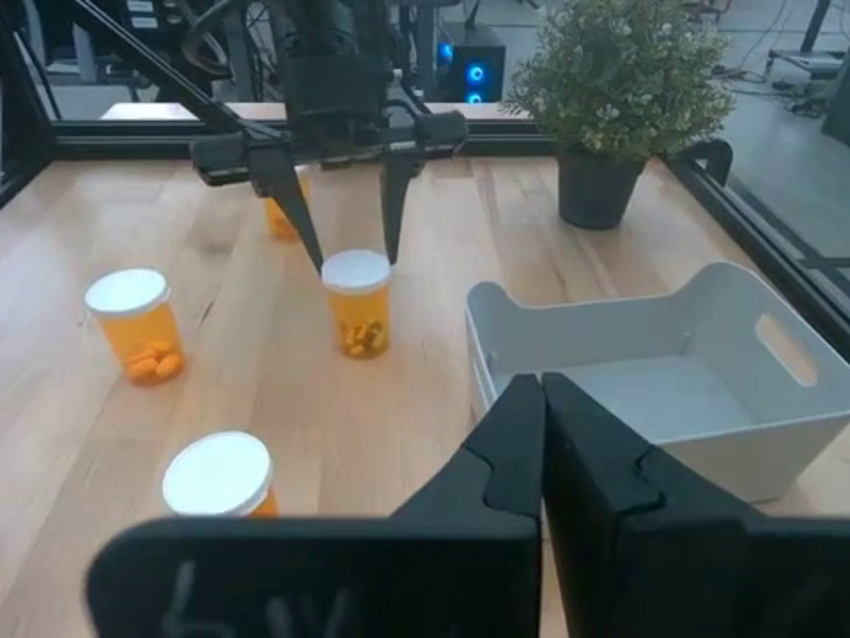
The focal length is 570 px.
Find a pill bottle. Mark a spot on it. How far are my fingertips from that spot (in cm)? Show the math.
Where the fingertips would meet: pixel (528, 417), depth: about 10.9 cm
Pill bottle: pixel (130, 293), depth: about 35.3 cm
Ahead = object depth - fingertip depth = 35.3 - 10.9 = 24.4 cm
Right of the fingertips: about -22.3 cm
Down from the fingertips: about -3.5 cm
Straight-line distance = sqrt(ahead^2 + right^2 + down^2) = sqrt(24.4^2 + (-22.3)^2 + (-3.5)^2) = 33.2 cm
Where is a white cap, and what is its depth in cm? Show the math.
Pixel: (220, 472)
Edge pixels: (167, 473), (271, 473)
Size in the image = 271 - 167 = 104 px
Physical size: about 4.6 cm
Depth = focal length * physical size / size in the image = 570 * 4.6 / 104 = 25.2 cm
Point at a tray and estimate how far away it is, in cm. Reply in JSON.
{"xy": [668, 355], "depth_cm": 41.9}
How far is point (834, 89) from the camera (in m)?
3.732
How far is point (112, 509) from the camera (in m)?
0.304
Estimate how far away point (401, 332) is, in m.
0.432
